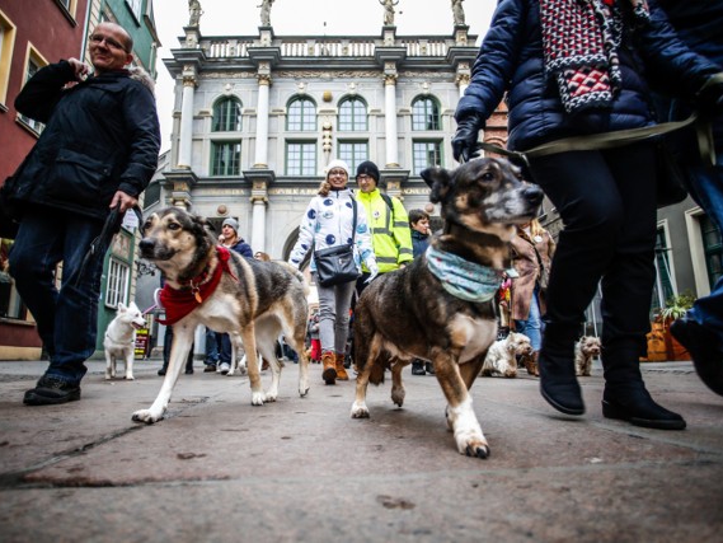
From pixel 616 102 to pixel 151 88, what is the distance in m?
3.21

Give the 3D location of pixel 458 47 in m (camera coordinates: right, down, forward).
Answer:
(4.87, -11.33, 22.76)

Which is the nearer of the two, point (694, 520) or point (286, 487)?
point (694, 520)

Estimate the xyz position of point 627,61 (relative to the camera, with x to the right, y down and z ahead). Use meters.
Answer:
(1.34, -1.06, 2.31)

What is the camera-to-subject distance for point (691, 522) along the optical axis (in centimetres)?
87

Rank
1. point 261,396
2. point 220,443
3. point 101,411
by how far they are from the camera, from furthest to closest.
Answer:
point 261,396 → point 101,411 → point 220,443

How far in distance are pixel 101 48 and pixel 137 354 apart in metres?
14.2

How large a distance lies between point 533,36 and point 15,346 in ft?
41.6

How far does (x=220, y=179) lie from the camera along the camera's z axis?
69.3 ft

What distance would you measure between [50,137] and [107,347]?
12.3ft

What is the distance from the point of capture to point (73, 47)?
12822 mm

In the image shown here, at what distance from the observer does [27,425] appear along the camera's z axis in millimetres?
1898

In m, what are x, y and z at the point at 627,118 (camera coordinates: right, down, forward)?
(1.30, -0.75, 2.23)

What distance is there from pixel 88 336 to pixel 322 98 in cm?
2173

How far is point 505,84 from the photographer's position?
247 cm

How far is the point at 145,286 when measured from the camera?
22071 millimetres

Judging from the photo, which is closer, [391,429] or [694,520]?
[694,520]

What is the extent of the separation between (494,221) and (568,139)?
0.63 m

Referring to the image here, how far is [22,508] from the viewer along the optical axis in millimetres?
917

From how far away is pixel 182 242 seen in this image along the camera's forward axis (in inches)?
108

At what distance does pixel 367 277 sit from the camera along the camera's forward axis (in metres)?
5.89

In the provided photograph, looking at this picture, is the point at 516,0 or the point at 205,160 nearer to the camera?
the point at 516,0

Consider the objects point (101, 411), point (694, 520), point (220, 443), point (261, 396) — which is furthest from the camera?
point (261, 396)
